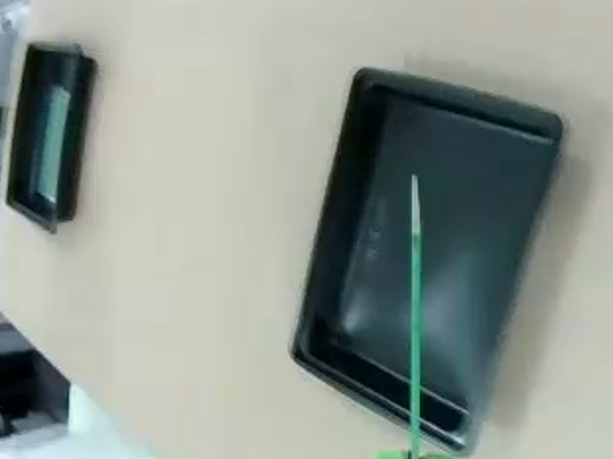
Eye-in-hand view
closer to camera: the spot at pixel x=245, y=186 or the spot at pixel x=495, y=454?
the spot at pixel x=495, y=454
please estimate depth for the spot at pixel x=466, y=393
38.9 centimetres
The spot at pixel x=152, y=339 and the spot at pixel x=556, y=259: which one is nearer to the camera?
the spot at pixel x=556, y=259
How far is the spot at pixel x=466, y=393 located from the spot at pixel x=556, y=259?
9.6 centimetres
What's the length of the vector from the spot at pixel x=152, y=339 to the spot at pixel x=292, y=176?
22.4 centimetres
